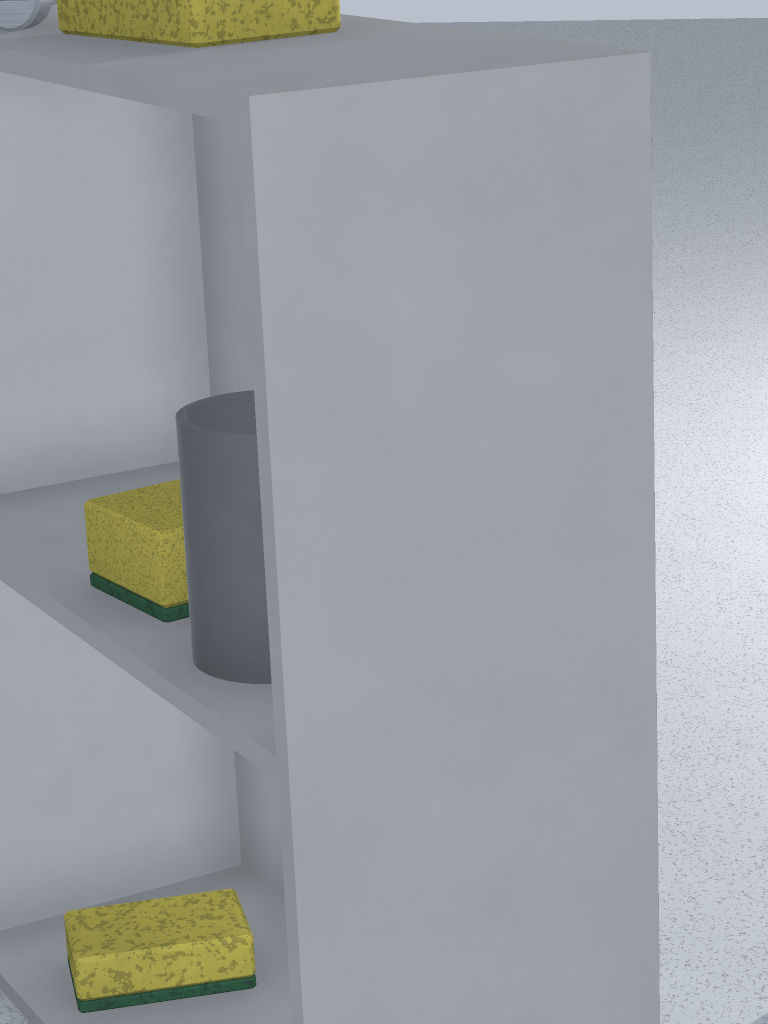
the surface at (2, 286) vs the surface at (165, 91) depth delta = 33.0 cm
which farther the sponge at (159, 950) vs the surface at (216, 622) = the sponge at (159, 950)
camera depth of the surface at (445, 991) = 89.0 cm
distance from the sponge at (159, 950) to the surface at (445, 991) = 28.9 cm
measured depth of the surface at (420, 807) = 86.5 cm
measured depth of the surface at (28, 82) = 113.4 cm
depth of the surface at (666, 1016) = 113.9 cm
